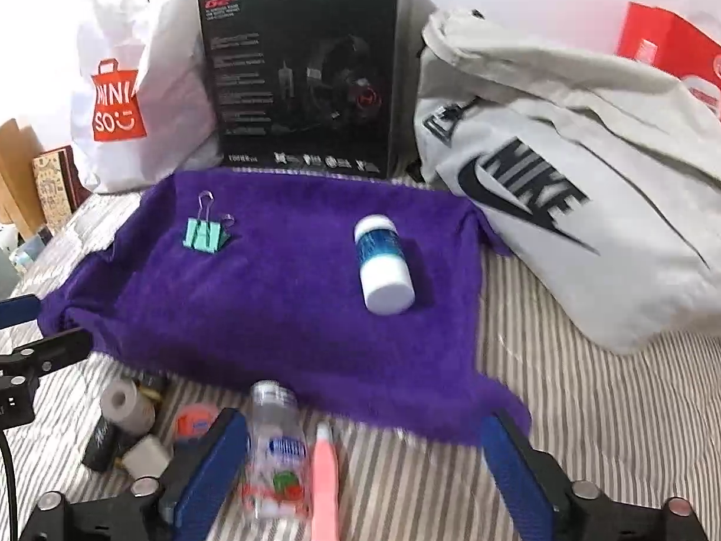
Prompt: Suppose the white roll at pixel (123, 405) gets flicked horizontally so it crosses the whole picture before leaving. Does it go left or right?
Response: Right.

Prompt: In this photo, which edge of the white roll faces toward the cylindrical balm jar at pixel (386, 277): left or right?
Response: Right.

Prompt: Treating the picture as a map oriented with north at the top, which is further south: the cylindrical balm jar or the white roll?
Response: The white roll.

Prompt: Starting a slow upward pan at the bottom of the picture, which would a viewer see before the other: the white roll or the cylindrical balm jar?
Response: The white roll.

